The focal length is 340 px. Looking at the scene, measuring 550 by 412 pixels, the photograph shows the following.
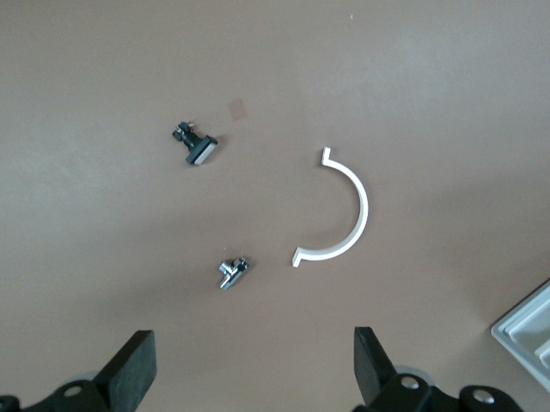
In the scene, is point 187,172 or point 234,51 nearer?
point 234,51

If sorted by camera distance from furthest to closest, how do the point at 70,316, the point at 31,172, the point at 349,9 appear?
the point at 70,316 > the point at 31,172 > the point at 349,9

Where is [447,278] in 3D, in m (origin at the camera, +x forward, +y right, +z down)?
(0.561, 0.288, 0.122)

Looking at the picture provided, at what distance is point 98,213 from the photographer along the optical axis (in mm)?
556

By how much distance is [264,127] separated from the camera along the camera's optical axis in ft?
1.725

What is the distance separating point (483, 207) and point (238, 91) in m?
0.430

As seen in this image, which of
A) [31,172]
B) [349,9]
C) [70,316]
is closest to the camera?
[349,9]

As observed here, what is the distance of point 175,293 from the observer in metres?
0.577

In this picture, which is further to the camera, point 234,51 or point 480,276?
point 480,276

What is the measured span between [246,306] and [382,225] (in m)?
0.265

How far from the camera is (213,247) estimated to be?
56.2 cm

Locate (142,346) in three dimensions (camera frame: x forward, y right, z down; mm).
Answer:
(136, -54, 57)

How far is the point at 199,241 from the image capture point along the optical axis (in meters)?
0.560

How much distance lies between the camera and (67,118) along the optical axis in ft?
1.737

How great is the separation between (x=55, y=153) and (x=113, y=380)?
1.762ft

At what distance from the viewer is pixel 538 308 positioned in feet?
1.785

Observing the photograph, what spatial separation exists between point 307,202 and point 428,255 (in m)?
0.220

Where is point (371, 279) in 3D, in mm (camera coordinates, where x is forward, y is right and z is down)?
(565, 162, 123)

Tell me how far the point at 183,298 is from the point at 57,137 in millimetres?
329

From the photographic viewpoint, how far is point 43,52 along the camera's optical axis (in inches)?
20.20

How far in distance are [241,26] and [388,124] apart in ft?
0.869

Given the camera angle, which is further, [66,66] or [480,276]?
[480,276]

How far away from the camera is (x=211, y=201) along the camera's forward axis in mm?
548
